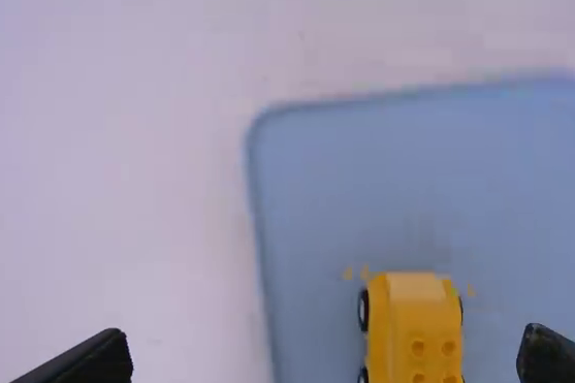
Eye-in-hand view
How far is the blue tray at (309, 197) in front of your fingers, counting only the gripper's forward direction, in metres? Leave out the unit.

0.187

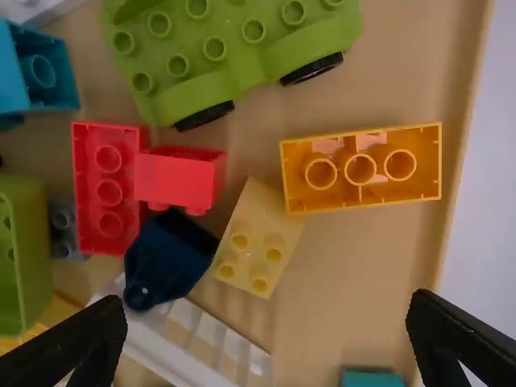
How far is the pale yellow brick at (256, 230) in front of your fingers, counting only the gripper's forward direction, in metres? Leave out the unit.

0.051

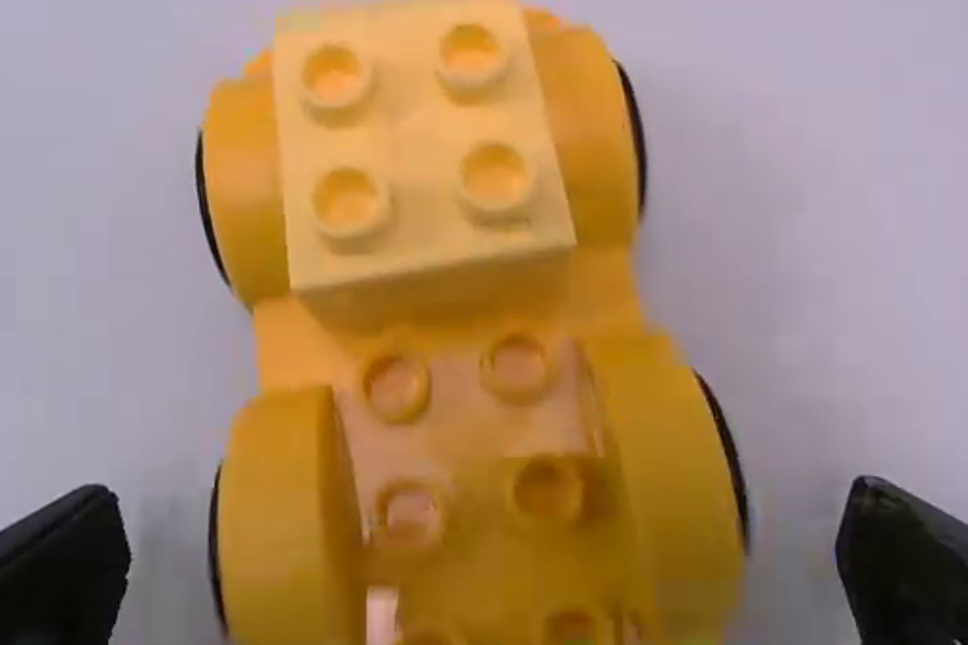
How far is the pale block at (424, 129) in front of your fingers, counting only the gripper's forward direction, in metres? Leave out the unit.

0.017

